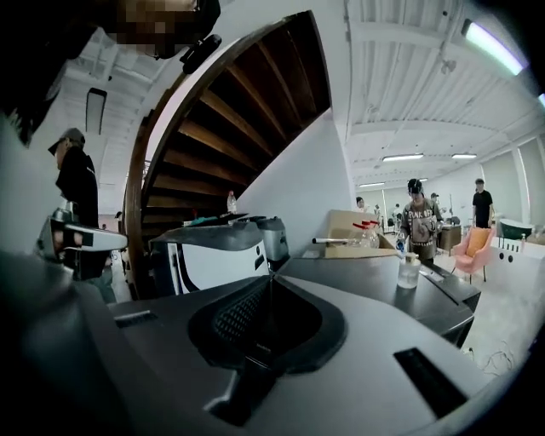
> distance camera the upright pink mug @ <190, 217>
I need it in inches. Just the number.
no upright pink mug visible
